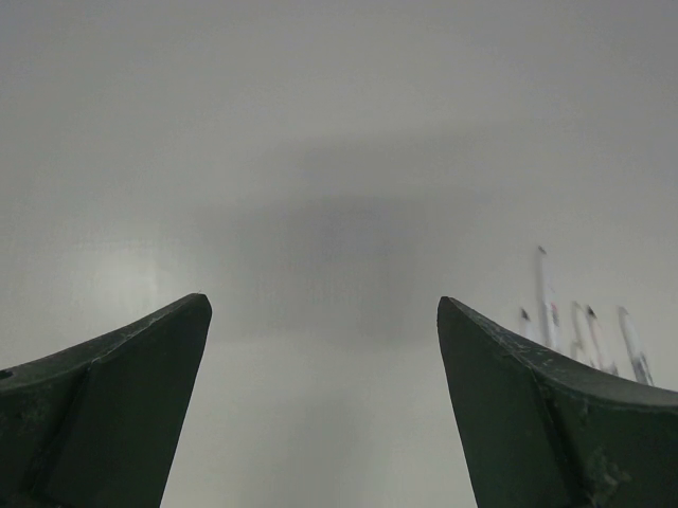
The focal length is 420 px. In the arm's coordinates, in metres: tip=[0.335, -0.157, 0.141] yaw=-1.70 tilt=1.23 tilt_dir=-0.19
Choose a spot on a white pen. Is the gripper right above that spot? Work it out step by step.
White pen: pixel (634, 346)
Where the gripper would land: (312, 354)
Error right in the image ≈ 0.234 m
Error up in the image ≈ 0.010 m
Image right, in the arm's axes = (cos(yaw), sin(yaw)) = (cos(-1.70), sin(-1.70)) = (-0.129, -0.992)
Image up, in the arm's axes = (-sin(yaw), cos(yaw)) = (0.992, -0.129)
Move = error right × image right + error up × image up = 0.234 × (-0.129, -0.992) + 0.010 × (0.992, -0.129) = (-0.020, -0.233) m
New position = tip + move = (0.335, -0.157) + (-0.020, -0.233) = (0.315, -0.390) m
Distance to move = √((-0.020)² + (-0.233)²) = 0.234 m
Lined up (within 0.02 m)? 0.234 ≥ 0.02, so no
